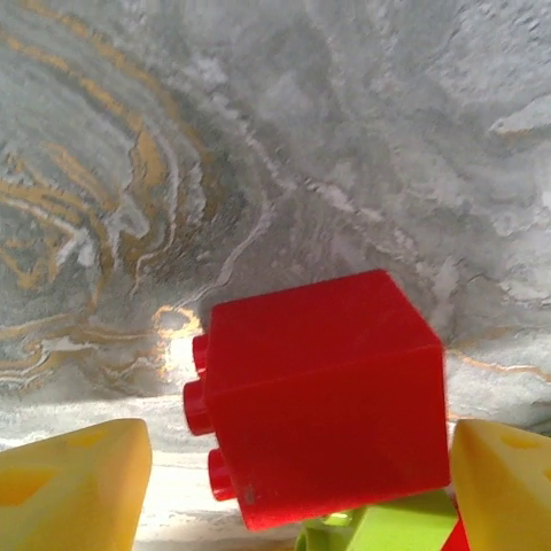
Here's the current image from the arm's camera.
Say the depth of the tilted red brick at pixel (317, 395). 67 mm
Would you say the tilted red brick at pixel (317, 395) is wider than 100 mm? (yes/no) No
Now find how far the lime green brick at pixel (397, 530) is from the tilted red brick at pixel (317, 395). 37 mm
